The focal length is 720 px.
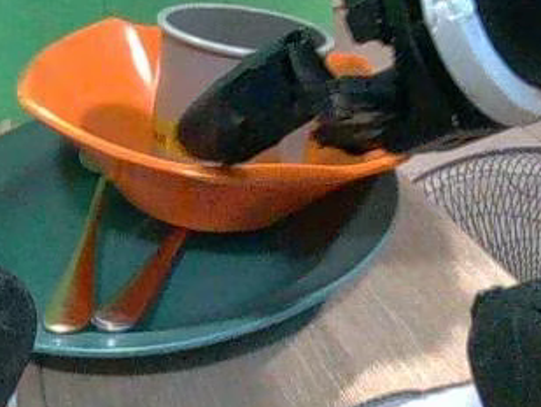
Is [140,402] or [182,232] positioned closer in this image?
[140,402]

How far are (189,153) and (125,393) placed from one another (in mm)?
97

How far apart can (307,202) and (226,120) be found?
8.7 cm

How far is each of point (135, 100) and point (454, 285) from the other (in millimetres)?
178

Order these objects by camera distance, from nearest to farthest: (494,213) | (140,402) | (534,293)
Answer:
(534,293)
(140,402)
(494,213)

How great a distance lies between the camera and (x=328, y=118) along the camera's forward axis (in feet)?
0.760

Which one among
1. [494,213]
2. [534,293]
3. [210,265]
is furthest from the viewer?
[494,213]

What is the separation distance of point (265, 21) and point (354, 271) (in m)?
0.133

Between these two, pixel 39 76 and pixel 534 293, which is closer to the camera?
pixel 534 293

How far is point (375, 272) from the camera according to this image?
1.087ft

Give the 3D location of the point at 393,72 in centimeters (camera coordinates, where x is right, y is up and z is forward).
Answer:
(3.7, 4.0, 23.0)

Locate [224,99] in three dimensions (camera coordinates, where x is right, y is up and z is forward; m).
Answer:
(-0.016, 0.035, 0.249)

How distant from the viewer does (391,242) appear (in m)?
0.348

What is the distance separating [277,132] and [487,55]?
0.075 m

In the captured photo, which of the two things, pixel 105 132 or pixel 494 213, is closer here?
pixel 105 132

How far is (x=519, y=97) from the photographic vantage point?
0.205m

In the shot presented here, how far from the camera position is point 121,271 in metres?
0.324

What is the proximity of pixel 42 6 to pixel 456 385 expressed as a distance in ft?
1.096

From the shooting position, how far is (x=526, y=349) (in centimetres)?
8.9

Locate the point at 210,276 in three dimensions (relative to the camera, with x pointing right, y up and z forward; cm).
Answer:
(-2.7, -3.3, 32.2)

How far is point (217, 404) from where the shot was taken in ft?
0.873

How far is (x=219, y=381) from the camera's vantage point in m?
0.275

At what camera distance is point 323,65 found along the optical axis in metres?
0.228
